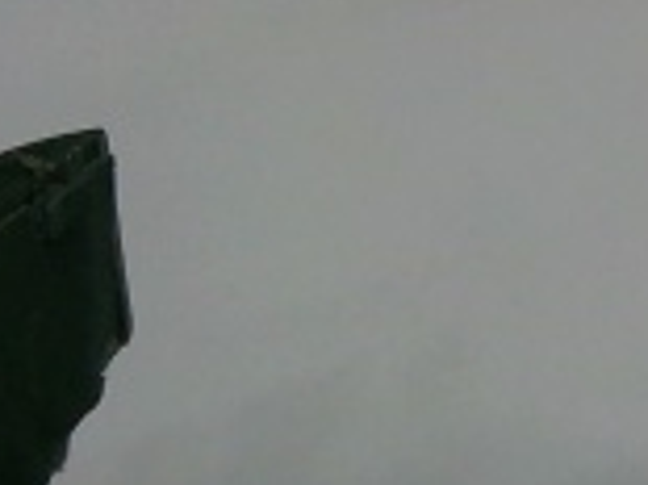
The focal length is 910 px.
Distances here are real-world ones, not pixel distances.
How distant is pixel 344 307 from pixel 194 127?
0.245 ft

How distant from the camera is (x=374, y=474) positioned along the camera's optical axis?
0.569 ft

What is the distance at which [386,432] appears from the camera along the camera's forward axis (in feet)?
0.586

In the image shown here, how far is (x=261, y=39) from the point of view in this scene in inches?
10.75

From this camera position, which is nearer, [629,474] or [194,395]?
[629,474]

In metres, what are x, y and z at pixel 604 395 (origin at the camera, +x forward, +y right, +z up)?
(0.178, 0.056, -0.031)

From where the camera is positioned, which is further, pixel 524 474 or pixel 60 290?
pixel 524 474

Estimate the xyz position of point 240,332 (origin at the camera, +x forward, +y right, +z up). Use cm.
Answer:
(19.9, -1.6, -1.8)

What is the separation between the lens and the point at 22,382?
80mm

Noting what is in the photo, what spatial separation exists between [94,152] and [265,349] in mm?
112

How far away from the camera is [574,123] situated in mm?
234

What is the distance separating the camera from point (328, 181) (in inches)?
8.96

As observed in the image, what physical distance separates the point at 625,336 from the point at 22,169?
13.9 centimetres

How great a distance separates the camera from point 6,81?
0.882ft

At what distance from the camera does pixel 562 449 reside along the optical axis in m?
0.171

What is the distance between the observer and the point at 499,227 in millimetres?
211

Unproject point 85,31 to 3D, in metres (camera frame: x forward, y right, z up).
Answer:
(0.284, -0.070, 0.064)

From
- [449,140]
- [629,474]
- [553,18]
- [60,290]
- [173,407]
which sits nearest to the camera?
[60,290]

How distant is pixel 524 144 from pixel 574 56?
43mm

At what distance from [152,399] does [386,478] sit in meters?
0.050

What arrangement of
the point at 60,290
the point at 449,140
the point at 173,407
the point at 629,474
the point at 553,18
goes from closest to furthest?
the point at 60,290 < the point at 629,474 < the point at 173,407 < the point at 449,140 < the point at 553,18

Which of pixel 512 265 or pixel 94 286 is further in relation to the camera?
pixel 512 265

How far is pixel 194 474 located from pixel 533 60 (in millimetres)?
146
